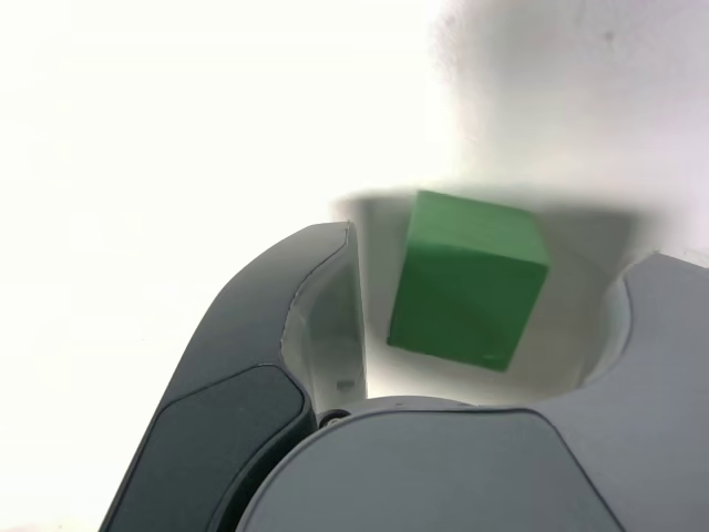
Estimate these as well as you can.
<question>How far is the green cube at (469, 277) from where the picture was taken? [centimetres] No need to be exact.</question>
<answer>12 cm</answer>
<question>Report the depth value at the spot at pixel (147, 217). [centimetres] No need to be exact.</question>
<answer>18 cm</answer>
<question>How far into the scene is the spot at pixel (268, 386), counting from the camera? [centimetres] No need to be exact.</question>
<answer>7 cm</answer>
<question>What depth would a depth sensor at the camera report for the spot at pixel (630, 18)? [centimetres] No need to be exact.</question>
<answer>12 cm</answer>
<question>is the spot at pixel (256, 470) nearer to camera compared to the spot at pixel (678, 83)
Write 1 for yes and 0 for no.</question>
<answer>1</answer>
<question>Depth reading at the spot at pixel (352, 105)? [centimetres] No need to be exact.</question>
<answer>14 cm</answer>
